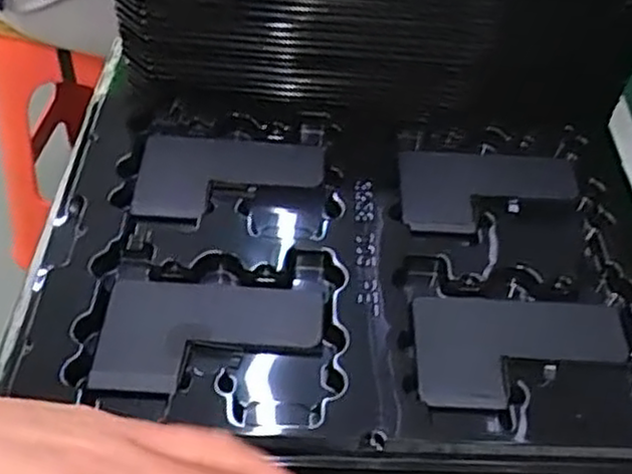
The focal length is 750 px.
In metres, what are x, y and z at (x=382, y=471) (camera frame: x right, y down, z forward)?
(0.026, 0.094, 0.297)

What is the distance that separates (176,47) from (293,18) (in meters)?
0.070

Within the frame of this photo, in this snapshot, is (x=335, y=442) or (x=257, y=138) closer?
(x=335, y=442)

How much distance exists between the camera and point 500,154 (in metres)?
0.425

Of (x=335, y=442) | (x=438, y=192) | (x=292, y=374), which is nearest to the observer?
(x=335, y=442)

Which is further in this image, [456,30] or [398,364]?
[456,30]

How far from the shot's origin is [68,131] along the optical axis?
1.495 meters

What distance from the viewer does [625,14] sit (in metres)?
0.417

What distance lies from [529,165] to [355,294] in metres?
0.144

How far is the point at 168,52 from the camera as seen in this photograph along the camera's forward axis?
0.436 meters

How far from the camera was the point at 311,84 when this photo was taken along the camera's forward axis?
446 millimetres

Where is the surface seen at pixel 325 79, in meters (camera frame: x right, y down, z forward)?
(0.005, -0.092, 0.445)

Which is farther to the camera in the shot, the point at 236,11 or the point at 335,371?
the point at 236,11

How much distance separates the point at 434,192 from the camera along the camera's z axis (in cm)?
39.7

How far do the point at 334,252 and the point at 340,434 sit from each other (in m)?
0.092

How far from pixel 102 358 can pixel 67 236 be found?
93 mm

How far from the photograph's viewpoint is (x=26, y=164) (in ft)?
3.791

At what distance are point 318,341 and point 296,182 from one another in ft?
0.343

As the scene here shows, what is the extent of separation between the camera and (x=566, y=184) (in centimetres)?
40.9

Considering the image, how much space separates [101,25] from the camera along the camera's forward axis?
0.928 metres

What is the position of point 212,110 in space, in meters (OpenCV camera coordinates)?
(-0.057, -0.069, 0.421)

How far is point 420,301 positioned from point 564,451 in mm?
91

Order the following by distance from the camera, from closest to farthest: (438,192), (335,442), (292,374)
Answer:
1. (335,442)
2. (292,374)
3. (438,192)
